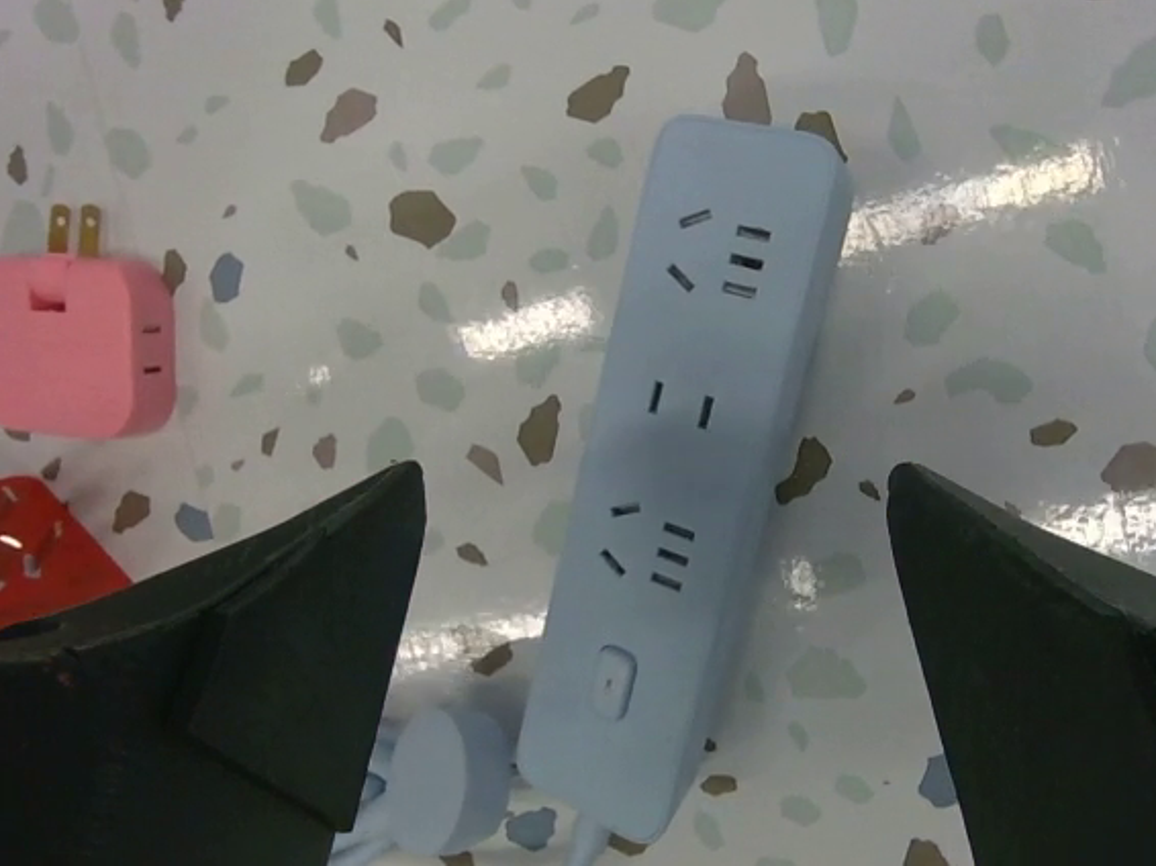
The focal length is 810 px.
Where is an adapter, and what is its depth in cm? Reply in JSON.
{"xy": [84, 346], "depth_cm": 24.6}
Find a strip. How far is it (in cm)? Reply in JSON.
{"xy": [697, 440], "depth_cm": 18.4}
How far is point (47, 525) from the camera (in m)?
0.258
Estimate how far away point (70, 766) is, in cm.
6.3
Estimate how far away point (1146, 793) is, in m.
0.069
